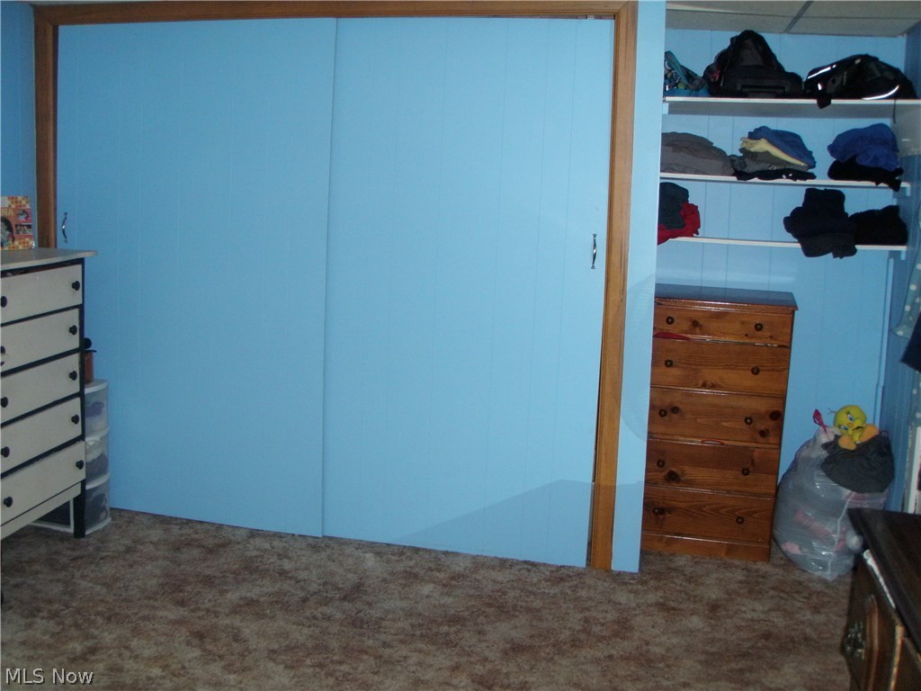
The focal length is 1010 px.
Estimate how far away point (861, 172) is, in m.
3.972
